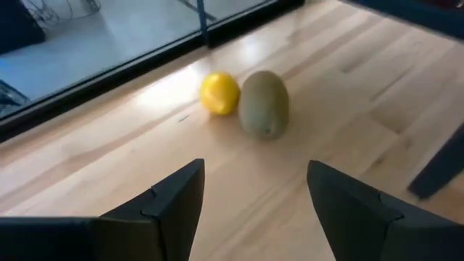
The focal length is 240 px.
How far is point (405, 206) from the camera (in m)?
0.06
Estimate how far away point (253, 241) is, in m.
0.18
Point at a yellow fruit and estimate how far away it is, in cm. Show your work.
Pixel: (219, 93)
Edges: (219, 72), (219, 114)
Size in the image = 114 - 72 = 42 px
Physical size ≈ 4.4 cm
Depth = focal length · physical size / size in the image = 240 · 4.4 / 42 = 25.1 cm
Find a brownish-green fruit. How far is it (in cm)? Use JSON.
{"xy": [264, 103], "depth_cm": 21.4}
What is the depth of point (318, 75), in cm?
29.9
